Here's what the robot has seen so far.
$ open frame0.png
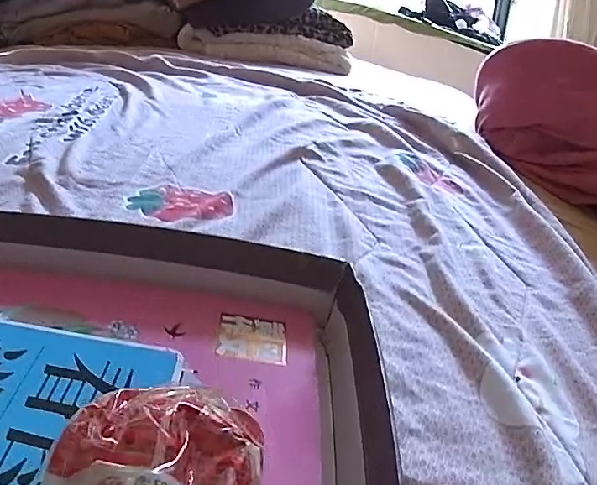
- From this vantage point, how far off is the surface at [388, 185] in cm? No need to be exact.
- 46 cm
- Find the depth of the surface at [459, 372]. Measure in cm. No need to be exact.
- 25 cm
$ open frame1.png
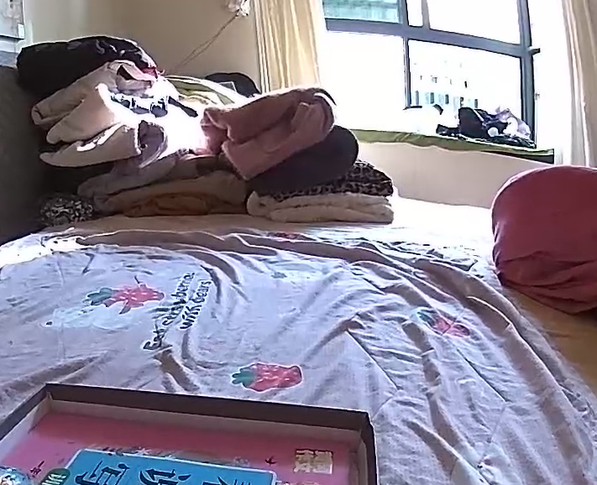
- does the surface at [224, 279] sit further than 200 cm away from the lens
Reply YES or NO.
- NO
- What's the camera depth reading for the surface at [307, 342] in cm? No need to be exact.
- 61 cm
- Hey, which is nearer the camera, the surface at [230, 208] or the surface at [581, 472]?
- The surface at [581, 472]
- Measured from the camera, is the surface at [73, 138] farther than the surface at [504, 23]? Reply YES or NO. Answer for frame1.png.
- NO
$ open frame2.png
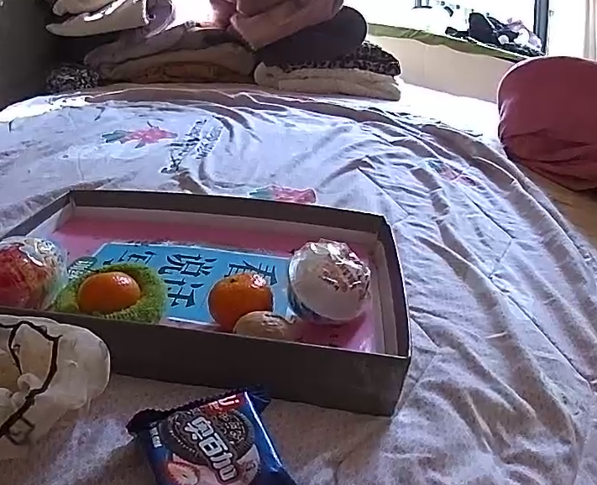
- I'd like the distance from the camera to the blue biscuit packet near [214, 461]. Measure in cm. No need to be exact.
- 19 cm
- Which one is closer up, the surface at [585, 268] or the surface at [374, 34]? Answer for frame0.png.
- The surface at [585, 268]
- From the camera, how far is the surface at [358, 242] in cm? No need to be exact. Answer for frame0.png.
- 35 cm
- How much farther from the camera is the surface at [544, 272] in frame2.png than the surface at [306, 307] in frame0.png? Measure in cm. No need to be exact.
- 23 cm
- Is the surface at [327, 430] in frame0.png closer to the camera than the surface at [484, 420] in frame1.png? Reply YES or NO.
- YES
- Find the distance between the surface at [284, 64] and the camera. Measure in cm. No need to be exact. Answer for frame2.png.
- 133 cm
